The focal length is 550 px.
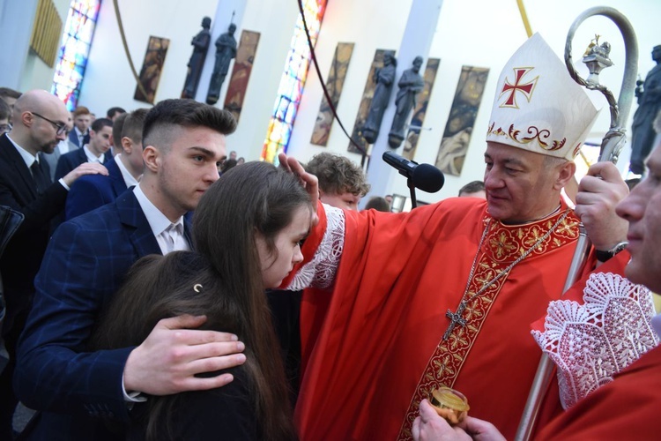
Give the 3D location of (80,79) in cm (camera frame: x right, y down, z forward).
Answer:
(-700, -394, 1541)

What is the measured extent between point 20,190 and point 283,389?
89.9 inches

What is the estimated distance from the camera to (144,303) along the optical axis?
125cm

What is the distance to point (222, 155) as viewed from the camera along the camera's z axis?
1969mm

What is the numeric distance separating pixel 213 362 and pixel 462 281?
110cm

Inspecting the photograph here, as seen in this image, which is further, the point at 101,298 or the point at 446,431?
the point at 101,298

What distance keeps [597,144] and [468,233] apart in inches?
391

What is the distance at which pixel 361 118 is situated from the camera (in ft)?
49.6

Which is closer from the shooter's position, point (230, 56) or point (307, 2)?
point (230, 56)

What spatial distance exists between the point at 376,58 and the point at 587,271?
14.4m

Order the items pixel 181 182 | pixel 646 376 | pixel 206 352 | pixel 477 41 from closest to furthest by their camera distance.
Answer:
pixel 646 376 → pixel 206 352 → pixel 181 182 → pixel 477 41

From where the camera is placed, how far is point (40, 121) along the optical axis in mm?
3209

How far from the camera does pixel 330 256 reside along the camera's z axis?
73.4 inches

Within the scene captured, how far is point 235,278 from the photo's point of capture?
1.24 metres

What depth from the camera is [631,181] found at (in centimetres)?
333

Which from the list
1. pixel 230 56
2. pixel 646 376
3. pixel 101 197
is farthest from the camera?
pixel 230 56

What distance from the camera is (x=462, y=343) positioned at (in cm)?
182

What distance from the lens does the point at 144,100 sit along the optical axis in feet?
49.4

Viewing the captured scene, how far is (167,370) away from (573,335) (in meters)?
0.93

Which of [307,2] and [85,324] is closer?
[85,324]

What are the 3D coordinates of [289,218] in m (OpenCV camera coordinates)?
(-0.10, -0.01, 1.38)

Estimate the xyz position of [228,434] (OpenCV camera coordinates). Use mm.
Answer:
(-195, 410, 1054)

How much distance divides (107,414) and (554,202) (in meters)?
1.58
